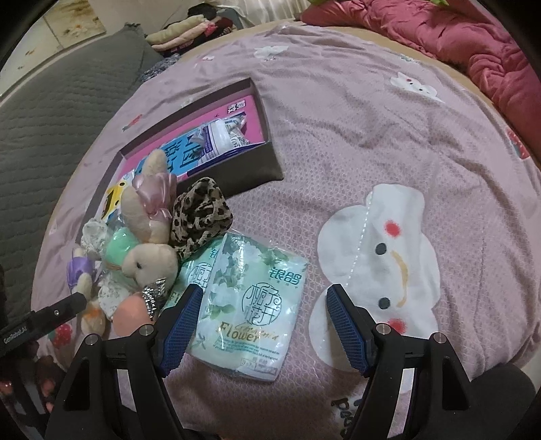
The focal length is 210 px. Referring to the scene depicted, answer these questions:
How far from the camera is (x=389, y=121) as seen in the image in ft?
0.573

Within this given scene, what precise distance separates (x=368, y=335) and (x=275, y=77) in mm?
378

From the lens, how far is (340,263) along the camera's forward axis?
12.8 centimetres

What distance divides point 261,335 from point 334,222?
0.088 meters

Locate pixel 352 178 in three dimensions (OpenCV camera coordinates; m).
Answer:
(0.068, -0.043, 0.153)

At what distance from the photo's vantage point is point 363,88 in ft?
0.695

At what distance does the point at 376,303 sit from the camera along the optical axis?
10.6 cm

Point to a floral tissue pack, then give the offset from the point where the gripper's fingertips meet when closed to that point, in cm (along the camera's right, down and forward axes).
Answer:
[250,305], offset (-1.0, 0.2, -2.5)

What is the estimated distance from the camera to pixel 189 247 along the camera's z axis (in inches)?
5.32

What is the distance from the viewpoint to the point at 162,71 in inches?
35.37

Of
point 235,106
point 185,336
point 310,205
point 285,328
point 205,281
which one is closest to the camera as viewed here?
point 185,336

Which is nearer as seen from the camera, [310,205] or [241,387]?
[241,387]

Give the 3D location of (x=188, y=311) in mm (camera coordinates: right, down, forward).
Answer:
(-38, 38, 91)

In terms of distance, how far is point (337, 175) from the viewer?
6.18 inches

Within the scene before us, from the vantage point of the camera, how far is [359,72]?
0.778ft

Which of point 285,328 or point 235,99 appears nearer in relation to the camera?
point 285,328

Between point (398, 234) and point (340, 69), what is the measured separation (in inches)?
12.08

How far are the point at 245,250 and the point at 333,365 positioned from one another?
0.087 m
